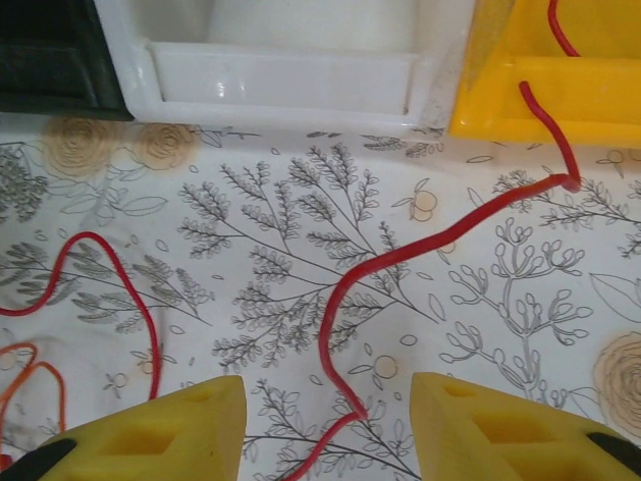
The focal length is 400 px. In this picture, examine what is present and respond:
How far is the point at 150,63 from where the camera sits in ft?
0.461

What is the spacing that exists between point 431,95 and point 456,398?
0.318 feet

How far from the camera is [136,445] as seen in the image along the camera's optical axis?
71 millimetres

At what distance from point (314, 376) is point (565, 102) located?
0.132 meters

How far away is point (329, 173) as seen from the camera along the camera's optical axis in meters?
0.173

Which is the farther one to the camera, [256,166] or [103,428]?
[256,166]

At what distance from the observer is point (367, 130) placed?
145 mm

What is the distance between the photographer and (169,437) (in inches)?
2.81

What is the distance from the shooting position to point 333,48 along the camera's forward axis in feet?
0.596

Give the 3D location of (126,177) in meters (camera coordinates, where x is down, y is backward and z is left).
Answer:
(-0.029, -0.181, 0.088)

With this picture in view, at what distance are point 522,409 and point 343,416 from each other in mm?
94

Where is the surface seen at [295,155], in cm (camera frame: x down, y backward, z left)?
(-3.8, -17.6, 1.1)

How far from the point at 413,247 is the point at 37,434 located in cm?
17.1

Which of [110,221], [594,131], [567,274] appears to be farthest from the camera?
[110,221]

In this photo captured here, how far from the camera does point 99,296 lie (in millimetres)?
171

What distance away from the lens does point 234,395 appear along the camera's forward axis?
0.275ft

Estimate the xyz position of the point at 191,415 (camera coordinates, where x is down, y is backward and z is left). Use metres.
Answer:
(0.032, -0.071, 0.023)

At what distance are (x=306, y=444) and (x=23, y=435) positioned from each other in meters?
0.116

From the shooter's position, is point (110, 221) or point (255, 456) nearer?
point (255, 456)

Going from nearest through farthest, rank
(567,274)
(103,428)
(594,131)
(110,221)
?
(103,428), (594,131), (567,274), (110,221)

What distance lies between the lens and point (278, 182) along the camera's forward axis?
0.174 m

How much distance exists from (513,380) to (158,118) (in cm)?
16.9

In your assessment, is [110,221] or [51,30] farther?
[110,221]
